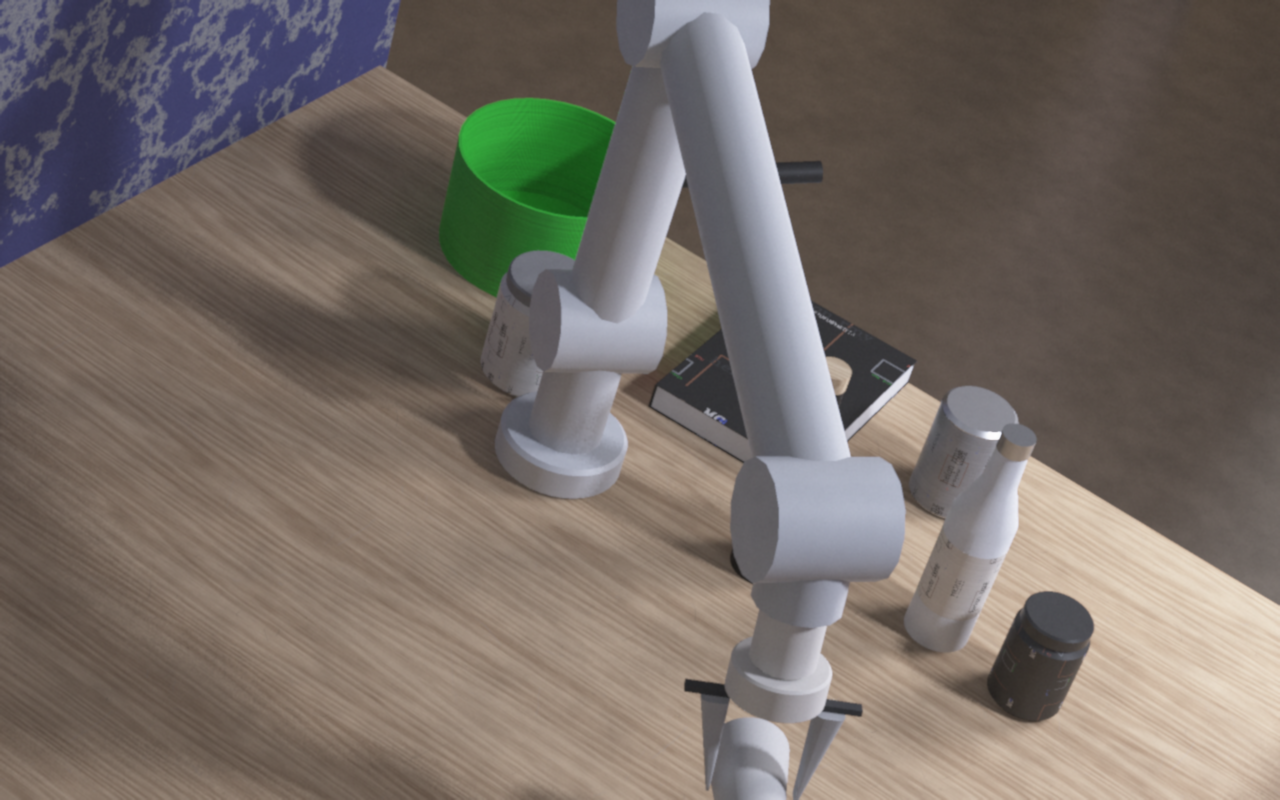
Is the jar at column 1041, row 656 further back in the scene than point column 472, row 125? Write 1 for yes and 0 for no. 0
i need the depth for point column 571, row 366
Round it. ~2.4 meters
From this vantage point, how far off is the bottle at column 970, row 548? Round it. ~2.4 meters
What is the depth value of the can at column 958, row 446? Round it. ~2.5 meters
